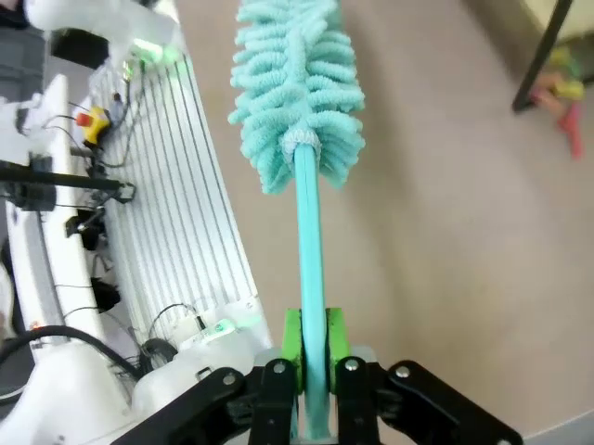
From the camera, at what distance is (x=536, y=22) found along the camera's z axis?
289mm

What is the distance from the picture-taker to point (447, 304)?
1.177ft

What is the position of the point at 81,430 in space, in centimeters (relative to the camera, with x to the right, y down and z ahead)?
(-24.5, 22.9, 27.6)

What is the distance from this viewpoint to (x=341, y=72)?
0.499 feet

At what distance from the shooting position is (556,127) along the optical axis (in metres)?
0.296

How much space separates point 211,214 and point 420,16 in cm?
51.9

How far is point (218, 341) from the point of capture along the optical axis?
22.21 inches

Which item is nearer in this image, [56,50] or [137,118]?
[137,118]

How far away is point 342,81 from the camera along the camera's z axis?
15.5 cm

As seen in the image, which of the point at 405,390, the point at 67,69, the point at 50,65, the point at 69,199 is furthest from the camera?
the point at 50,65

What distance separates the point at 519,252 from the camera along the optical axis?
323 millimetres

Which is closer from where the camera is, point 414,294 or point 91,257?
point 414,294

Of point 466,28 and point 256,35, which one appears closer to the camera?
point 256,35

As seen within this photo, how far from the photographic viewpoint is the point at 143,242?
2.461ft

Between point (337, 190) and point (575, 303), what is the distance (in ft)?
1.100

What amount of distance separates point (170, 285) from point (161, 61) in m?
0.542

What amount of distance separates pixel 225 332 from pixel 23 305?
3.010 feet

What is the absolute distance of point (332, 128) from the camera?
0.474 feet

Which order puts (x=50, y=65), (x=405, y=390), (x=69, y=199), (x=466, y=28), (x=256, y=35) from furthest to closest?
(x=50, y=65) → (x=69, y=199) → (x=466, y=28) → (x=256, y=35) → (x=405, y=390)

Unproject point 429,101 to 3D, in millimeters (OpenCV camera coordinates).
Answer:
(160, -154, 361)

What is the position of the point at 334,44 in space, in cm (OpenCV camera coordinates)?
(2.0, -9.7, 15.7)

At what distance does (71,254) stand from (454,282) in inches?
33.55

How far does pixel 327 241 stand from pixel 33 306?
1044 mm
